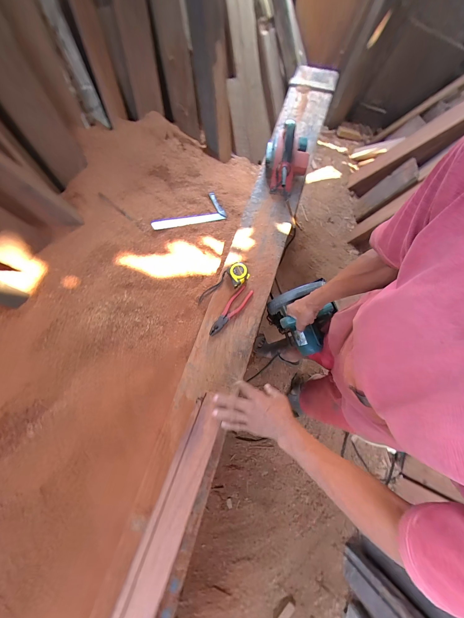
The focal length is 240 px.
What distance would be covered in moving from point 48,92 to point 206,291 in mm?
692

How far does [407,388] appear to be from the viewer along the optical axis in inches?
11.40

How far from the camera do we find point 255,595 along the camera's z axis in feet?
3.385

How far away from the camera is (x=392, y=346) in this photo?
312mm

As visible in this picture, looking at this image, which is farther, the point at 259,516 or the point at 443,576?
the point at 259,516

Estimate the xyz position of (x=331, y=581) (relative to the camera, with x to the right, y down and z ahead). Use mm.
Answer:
(424, 1165, 1023)

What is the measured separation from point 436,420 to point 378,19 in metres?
2.377

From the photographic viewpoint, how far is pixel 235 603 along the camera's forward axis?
1.020 metres

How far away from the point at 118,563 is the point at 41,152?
1.116m

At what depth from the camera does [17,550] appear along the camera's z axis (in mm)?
606

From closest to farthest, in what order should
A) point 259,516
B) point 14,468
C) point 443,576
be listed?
point 443,576
point 14,468
point 259,516

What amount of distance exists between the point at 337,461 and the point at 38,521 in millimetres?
767

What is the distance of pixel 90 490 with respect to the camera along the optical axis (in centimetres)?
65.3

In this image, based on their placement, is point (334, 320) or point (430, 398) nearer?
point (430, 398)

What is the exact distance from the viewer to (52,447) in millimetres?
642

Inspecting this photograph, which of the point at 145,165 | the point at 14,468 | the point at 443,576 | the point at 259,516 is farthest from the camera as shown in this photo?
the point at 259,516

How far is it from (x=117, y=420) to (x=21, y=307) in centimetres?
43.3

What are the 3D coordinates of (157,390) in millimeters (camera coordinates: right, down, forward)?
(-234, 257, 751)

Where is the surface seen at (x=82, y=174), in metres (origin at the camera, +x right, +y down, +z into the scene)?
(-0.488, -0.440, 0.784)

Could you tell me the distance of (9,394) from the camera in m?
0.633

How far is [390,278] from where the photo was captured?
0.466 m

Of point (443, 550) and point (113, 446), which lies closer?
point (443, 550)

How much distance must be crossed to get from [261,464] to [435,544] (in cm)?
104.5
